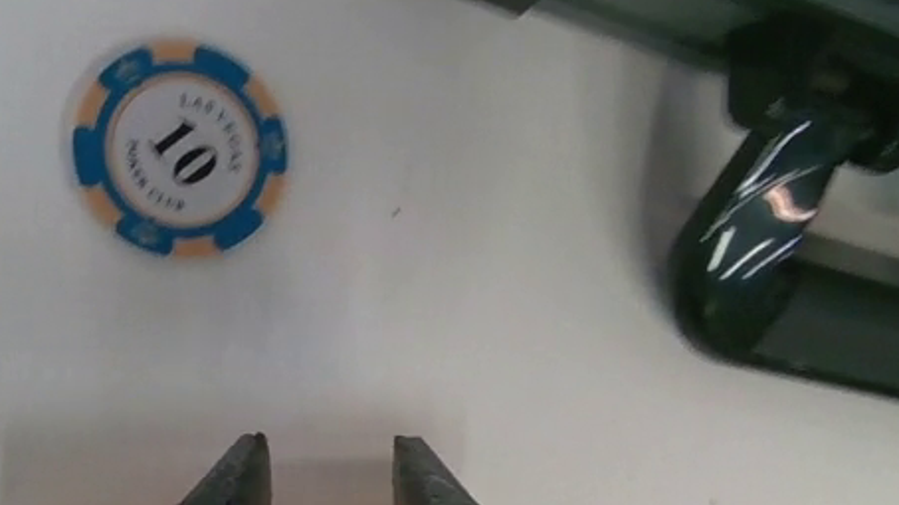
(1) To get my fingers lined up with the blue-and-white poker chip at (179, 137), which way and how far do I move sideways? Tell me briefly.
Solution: 2.8 cm left, more or less.
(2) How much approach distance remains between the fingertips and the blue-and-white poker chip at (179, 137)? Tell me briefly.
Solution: 5.2 cm more.
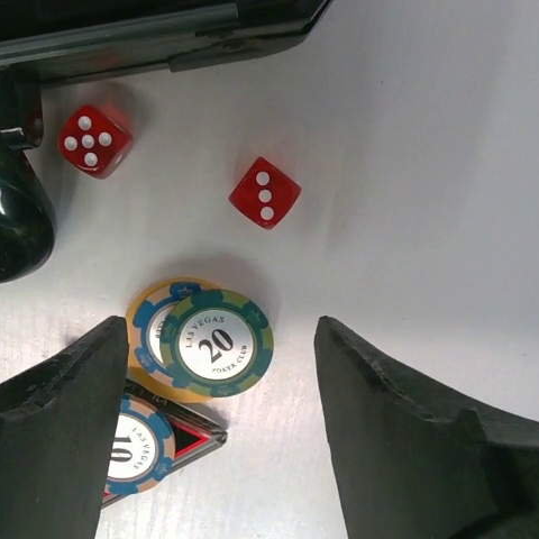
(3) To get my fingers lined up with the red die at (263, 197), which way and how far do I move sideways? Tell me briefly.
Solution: 1.3 cm right, more or less.
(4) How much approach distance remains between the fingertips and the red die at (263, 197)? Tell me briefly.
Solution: 3.1 cm more.
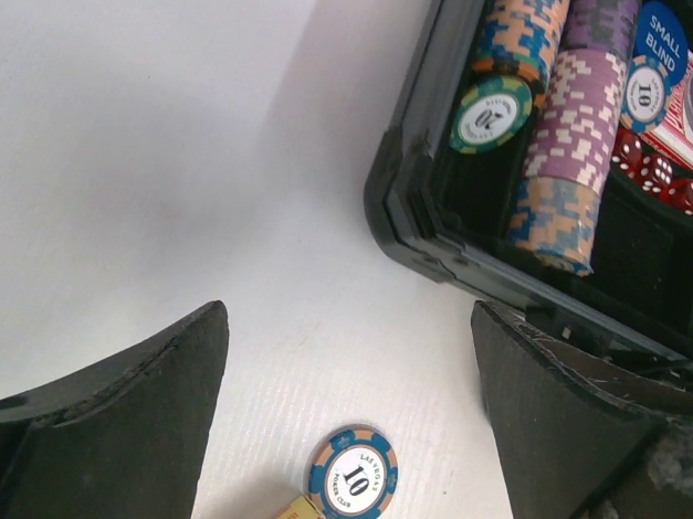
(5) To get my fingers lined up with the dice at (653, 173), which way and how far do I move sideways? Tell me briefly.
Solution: 16.9 cm right, more or less.
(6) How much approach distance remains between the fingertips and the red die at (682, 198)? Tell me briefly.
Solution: 11.7 cm more.
